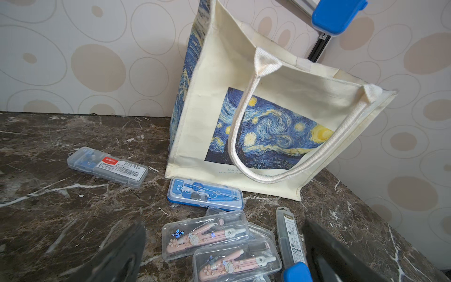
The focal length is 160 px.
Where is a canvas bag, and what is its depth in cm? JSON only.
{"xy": [293, 108], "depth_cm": 27.6}
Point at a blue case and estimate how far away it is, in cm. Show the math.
Pixel: (190, 192)
Edges: (168, 188), (243, 200)
Apparent size = √((243 - 168)² + (200 - 188)²) = 76 px
Physical size ≈ 15.6 cm
Distance from the camera = focal length · physical size / apparent size = 160 · 15.6 / 76 = 32.8 cm
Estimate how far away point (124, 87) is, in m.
0.428
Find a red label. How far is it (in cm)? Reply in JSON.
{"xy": [107, 160], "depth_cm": 29.4}
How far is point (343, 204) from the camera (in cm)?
49.3
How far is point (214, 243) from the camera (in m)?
0.242
